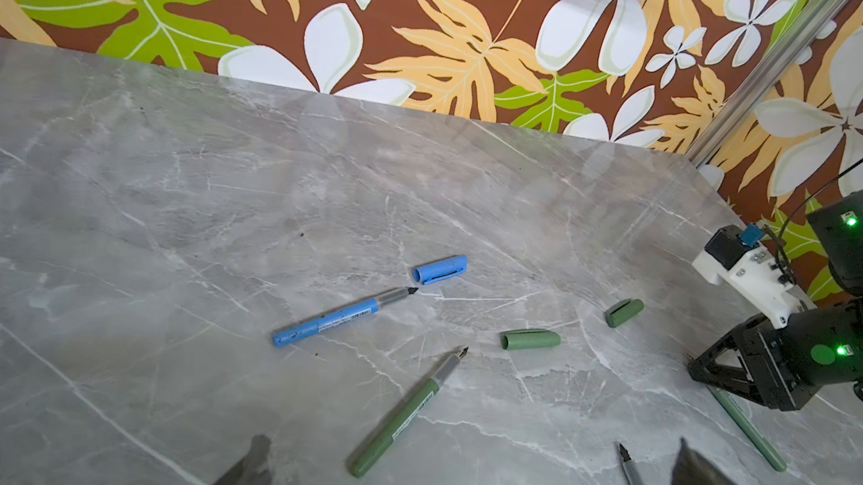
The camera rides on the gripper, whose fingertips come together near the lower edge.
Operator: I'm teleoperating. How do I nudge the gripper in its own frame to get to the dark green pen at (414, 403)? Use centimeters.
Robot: left: 4 cm / down: 14 cm / forward: 15 cm
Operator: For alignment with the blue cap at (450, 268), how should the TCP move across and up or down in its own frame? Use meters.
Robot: left: 0.02 m / down: 0.10 m
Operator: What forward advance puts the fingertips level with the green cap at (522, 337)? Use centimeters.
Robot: 23 cm
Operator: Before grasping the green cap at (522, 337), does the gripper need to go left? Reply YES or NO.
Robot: NO
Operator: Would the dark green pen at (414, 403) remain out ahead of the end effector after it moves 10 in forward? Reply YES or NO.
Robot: NO
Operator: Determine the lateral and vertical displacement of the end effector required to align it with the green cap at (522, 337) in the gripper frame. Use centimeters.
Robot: right: 5 cm / down: 14 cm
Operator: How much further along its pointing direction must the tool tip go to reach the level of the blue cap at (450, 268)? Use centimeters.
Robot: 27 cm
